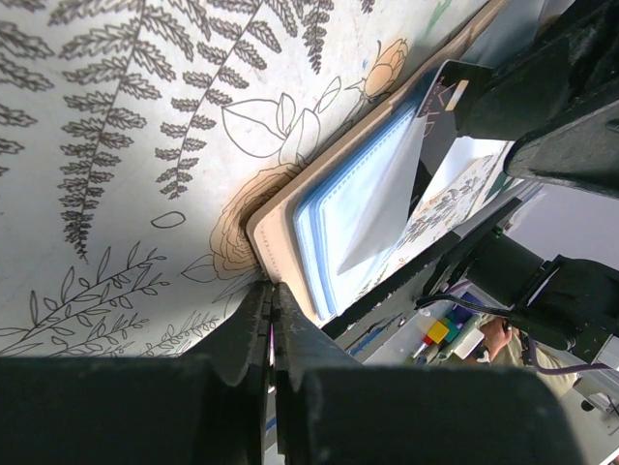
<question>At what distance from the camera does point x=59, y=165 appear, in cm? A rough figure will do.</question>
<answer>6 cm</answer>
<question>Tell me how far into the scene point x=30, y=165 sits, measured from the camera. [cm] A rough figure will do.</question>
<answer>6 cm</answer>
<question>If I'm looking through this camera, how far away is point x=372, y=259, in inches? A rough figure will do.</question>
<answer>8 in</answer>
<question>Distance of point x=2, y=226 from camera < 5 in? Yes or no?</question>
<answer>Yes</answer>
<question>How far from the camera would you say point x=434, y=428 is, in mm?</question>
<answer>31 mm</answer>
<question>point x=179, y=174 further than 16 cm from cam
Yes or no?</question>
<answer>No</answer>
